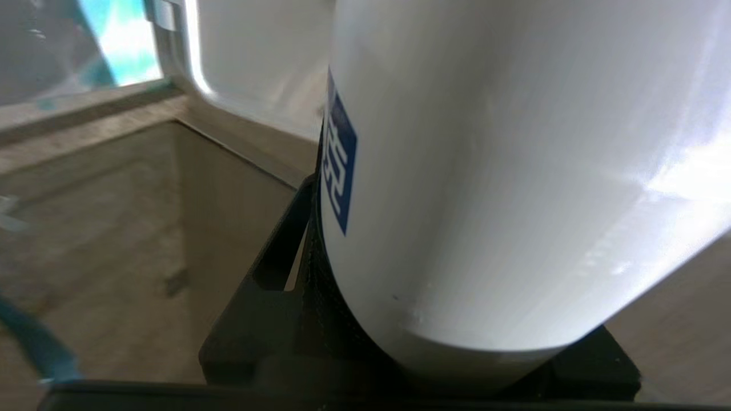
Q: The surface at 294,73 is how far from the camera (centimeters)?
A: 26.0cm.
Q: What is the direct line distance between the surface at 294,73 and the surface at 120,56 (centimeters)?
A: 12.8cm.
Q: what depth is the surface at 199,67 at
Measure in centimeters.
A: 27.7cm.
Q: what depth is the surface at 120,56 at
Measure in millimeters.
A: 263mm.
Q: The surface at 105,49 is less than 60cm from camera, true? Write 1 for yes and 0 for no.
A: 1
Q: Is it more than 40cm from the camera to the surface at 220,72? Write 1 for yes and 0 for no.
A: 0
